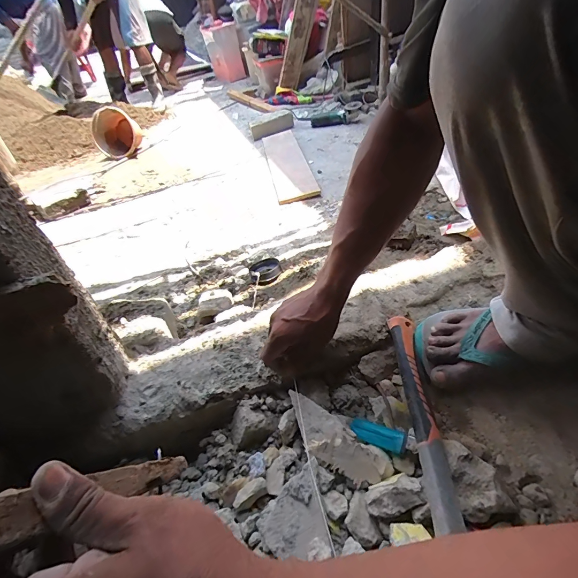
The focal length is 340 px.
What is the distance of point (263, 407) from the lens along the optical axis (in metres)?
0.458

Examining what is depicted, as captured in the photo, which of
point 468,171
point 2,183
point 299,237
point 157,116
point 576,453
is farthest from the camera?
point 157,116

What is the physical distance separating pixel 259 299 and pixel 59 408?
448mm

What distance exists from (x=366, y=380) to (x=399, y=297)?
0.471 feet

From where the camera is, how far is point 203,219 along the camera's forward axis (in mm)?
1317

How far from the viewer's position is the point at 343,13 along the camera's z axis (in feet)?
6.273

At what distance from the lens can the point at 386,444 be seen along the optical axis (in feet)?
1.310

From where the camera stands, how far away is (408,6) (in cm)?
163.6

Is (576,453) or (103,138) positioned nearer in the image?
(576,453)

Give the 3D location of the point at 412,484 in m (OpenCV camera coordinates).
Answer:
(0.130, 0.206, 0.354)

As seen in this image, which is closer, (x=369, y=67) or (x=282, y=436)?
(x=282, y=436)

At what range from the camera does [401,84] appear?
0.302 metres

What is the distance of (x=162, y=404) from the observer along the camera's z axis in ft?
1.493

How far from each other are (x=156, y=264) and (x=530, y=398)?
116.4 centimetres

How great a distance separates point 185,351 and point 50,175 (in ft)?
6.895

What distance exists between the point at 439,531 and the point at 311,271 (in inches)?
22.72

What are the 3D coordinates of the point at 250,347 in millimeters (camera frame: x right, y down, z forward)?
(-58, 87, 500)

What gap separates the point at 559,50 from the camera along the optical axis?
173mm

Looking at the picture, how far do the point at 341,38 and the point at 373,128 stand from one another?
2096mm

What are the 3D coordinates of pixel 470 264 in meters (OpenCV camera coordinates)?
(0.303, -0.042, 0.563)

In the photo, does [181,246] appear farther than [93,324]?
Yes

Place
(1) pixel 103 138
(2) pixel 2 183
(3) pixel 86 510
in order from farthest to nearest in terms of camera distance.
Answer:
(1) pixel 103 138
(2) pixel 2 183
(3) pixel 86 510

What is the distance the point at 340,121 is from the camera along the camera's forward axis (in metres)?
1.745
